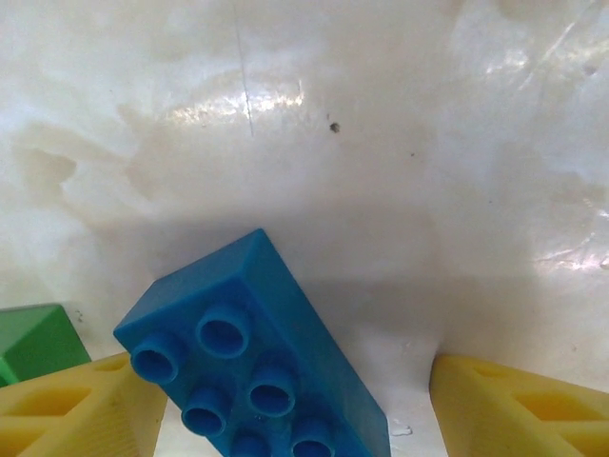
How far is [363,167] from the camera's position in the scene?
2.89 inches

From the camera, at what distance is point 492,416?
0.220ft

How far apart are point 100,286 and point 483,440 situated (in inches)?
3.61

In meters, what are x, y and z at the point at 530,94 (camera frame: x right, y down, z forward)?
(0.041, -0.024, 0.065)

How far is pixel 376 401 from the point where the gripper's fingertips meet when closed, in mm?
23

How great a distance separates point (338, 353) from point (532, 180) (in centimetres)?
5.6

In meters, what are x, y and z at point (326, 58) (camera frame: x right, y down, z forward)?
(0.005, -0.031, 0.066)

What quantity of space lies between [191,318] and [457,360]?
5.9cm

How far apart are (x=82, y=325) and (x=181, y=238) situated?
4.2 centimetres

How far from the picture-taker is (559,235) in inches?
2.92

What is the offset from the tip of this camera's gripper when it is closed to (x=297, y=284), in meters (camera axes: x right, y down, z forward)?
(-0.001, -0.022, -0.008)

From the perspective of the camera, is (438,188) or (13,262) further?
(13,262)

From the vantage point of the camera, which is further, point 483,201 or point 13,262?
point 13,262

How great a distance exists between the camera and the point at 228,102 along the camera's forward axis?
0.234 ft

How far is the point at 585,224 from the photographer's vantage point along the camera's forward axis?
73mm

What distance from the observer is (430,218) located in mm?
76

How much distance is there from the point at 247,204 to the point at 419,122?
3.7 centimetres

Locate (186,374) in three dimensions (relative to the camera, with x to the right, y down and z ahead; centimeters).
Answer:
(-2.3, 2.9, 7.7)

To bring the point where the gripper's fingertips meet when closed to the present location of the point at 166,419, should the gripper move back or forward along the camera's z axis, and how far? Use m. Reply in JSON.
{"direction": "forward", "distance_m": 0.018}

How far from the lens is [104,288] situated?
94 mm

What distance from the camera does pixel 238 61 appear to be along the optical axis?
0.223 ft

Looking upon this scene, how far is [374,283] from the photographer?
8.4cm

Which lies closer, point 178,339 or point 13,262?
point 178,339

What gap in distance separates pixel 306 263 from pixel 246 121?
3.3 cm

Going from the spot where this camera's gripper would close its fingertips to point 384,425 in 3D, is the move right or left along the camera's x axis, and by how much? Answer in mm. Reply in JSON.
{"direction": "right", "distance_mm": 22}
